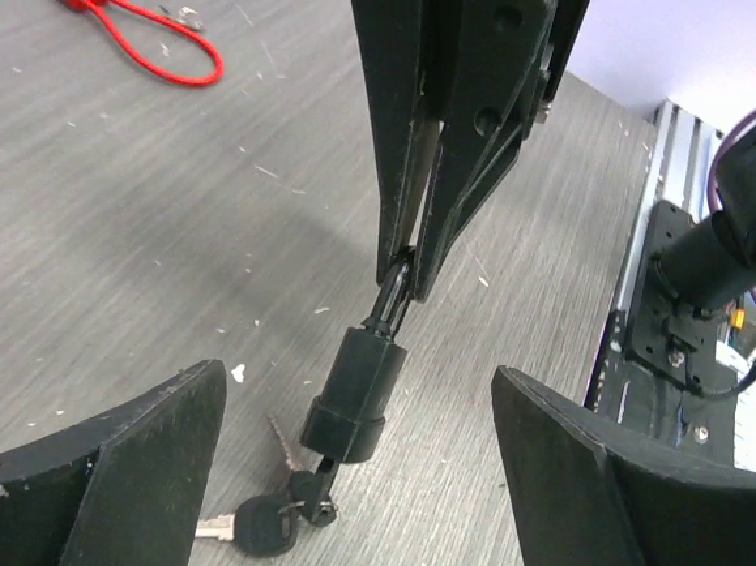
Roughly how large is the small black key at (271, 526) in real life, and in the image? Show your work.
True size ≈ 2.8 cm
Edge pixels: (234, 526), (297, 526)
Size in the image = 297 - 234 = 63 px
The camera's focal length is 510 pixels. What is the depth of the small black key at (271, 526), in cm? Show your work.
Depth = focal length × true size / size in the image = 510 × 2.8 / 63 = 22.7 cm
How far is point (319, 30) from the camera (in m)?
0.463
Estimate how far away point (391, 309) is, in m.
0.197
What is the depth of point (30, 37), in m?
0.353
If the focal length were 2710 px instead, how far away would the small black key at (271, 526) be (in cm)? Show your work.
Depth = focal length × true size / size in the image = 2710 × 2.8 / 63 = 120.4 cm
